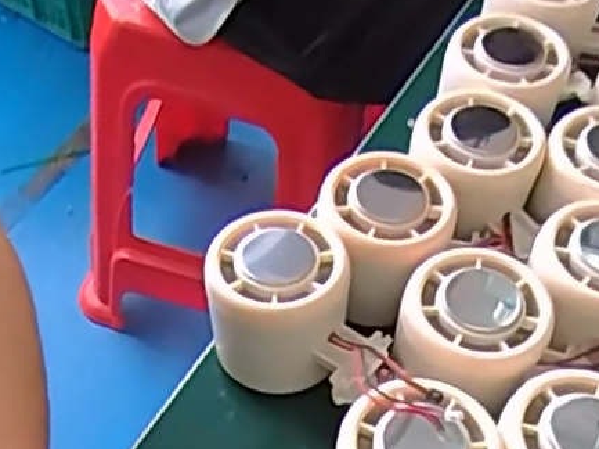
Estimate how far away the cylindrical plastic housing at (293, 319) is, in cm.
37.5
